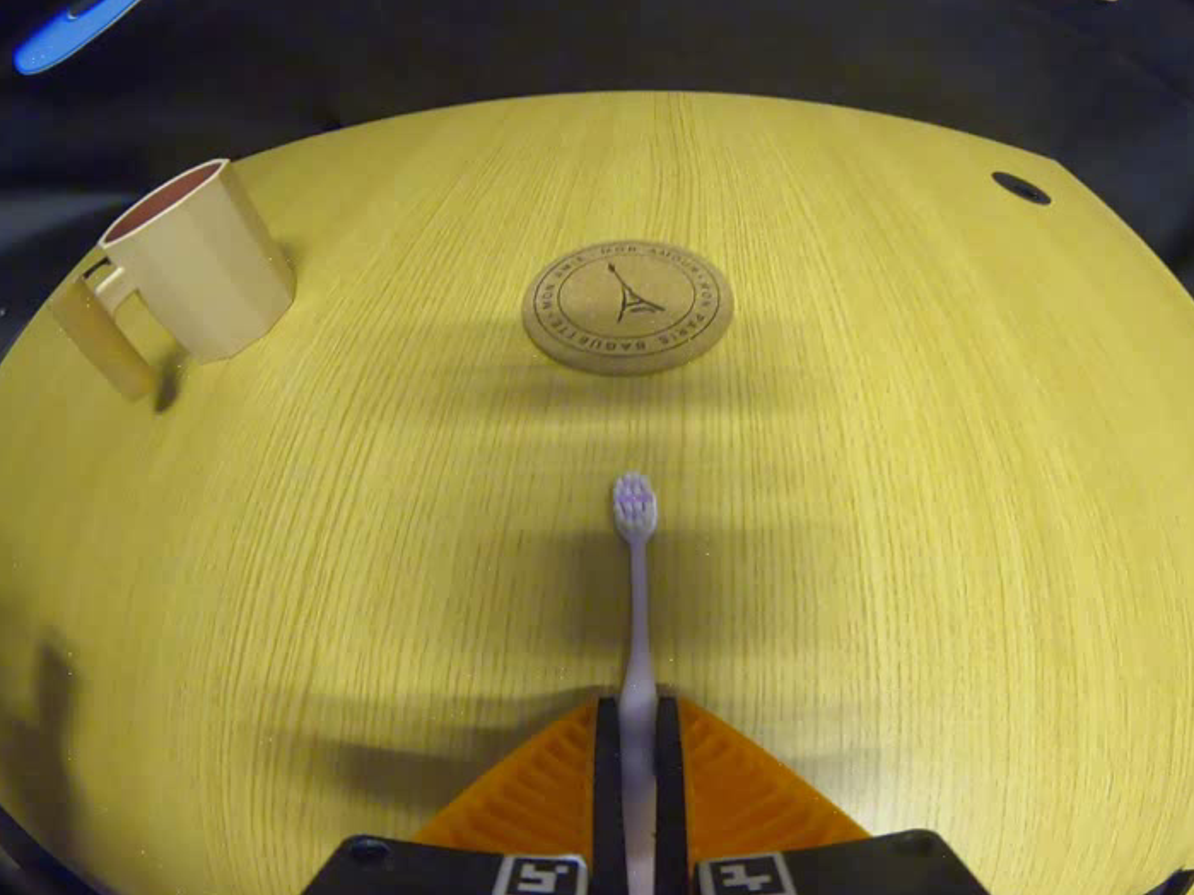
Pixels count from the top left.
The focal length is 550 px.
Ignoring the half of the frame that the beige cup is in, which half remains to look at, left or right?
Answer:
Right
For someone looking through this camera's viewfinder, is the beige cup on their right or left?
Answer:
Left
